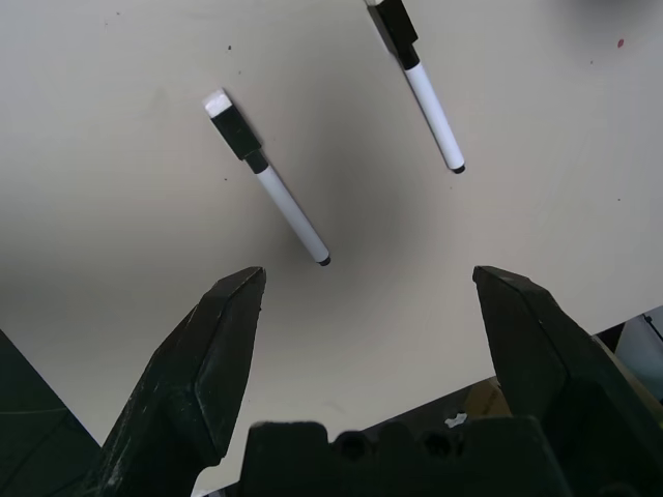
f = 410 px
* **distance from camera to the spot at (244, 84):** 17 centimeters
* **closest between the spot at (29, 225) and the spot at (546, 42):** The spot at (29, 225)
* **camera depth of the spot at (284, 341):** 25 centimeters
